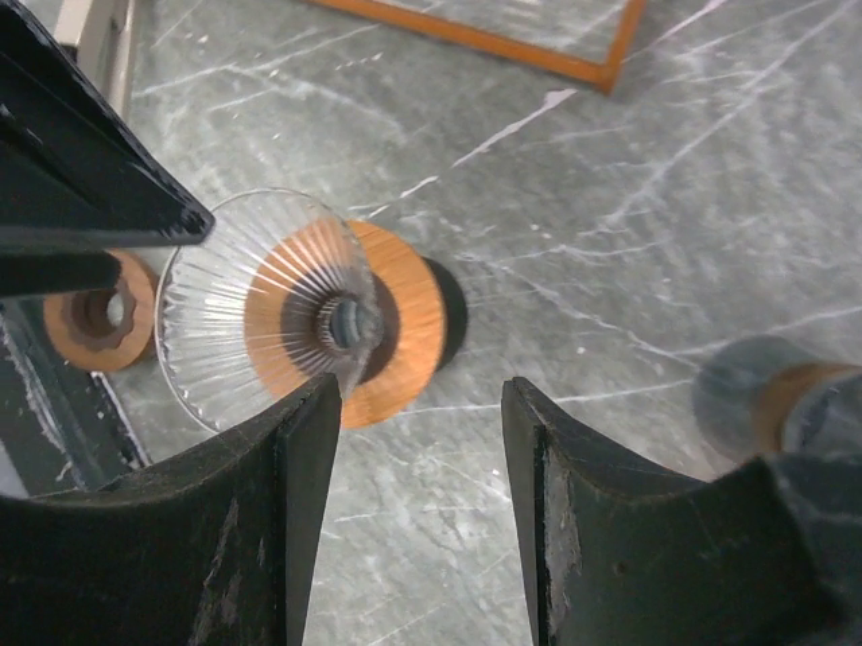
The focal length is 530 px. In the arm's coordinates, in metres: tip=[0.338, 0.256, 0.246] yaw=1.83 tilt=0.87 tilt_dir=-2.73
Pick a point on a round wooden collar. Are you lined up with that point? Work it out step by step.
Round wooden collar: at (283, 281)
Going straight down, the gripper lands at: (497, 333)
Offset right in the picture: about -0.087 m
Offset up in the picture: about 0.031 m
Picture right, in the arm's axes = (cos(yaw), sin(yaw)) = (cos(1.83), sin(1.83)) = (-0.256, 0.967)
Picture up, in the arm's axes = (-sin(yaw), cos(yaw)) = (-0.967, -0.256)
Move = offset right * picture right + offset up * picture up = -0.087 * (-0.256, 0.967) + 0.031 * (-0.967, -0.256) = (-0.008, -0.092) m
New position = tip + move = (0.338, 0.256) + (-0.008, -0.092) = (0.330, 0.164) m
Distance to move = sqrt((-0.008)^2 + (-0.092)^2) = 0.092 m
Lined up (within 0.02 m)? 0.092 >= 0.02, so no
